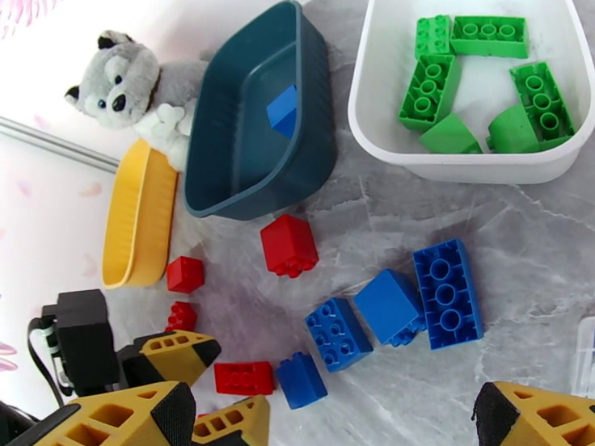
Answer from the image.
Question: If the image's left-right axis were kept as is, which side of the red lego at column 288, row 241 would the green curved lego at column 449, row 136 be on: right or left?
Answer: Right

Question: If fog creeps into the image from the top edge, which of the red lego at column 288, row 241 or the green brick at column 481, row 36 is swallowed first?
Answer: The green brick

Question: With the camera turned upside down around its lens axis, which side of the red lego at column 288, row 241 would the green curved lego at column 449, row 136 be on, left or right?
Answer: Left

